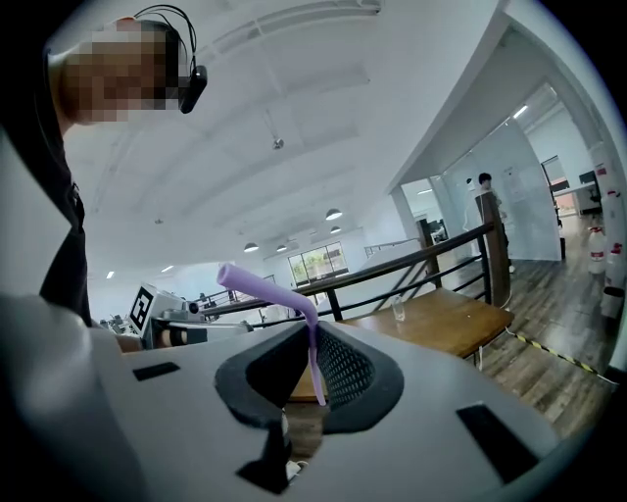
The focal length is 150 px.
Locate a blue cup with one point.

There isn't a blue cup in this view.

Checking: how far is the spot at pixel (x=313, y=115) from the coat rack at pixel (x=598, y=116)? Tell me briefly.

I'd need a view that shows the coat rack, and this one doesn't.

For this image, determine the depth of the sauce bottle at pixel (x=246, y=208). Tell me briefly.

I can't find the sauce bottle in this picture.

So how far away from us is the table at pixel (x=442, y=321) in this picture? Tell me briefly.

The depth is 0.55 m.

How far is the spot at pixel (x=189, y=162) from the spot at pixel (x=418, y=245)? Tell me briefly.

Straight line: 4.78 m.

